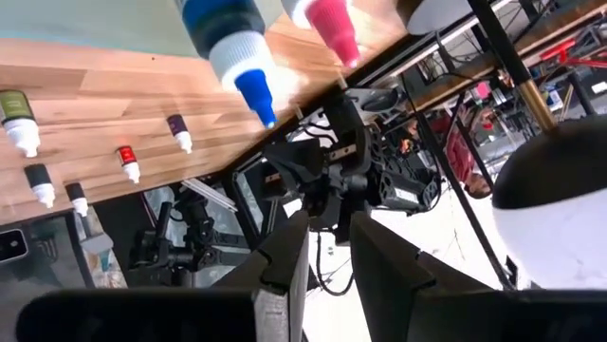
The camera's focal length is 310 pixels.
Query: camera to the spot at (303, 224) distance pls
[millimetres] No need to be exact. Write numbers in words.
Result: ninety-three millimetres
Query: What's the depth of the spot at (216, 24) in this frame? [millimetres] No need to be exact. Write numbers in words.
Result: one hundred thirty millimetres
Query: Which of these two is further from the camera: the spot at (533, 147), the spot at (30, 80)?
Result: the spot at (533, 147)
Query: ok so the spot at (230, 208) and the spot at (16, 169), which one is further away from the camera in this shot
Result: the spot at (230, 208)
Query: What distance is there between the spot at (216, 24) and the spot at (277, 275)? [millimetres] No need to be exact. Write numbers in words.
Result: one hundred twelve millimetres
